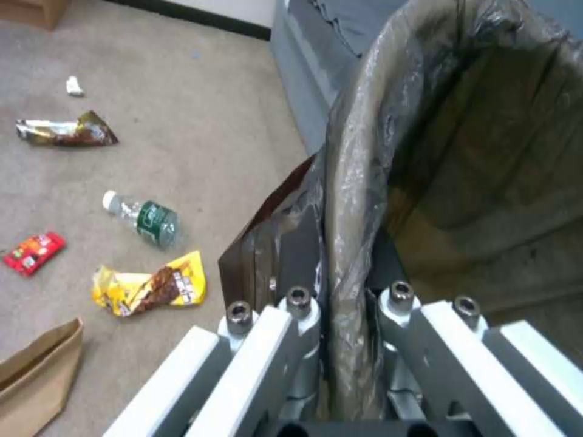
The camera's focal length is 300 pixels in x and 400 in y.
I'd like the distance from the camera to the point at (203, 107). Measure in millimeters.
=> 931
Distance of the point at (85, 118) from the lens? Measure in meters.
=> 0.672
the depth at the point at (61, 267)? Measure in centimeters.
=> 50.4
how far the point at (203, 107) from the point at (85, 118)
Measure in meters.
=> 0.337
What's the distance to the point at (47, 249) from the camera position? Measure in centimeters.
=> 50.5
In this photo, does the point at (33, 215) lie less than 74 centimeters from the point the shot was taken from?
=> yes
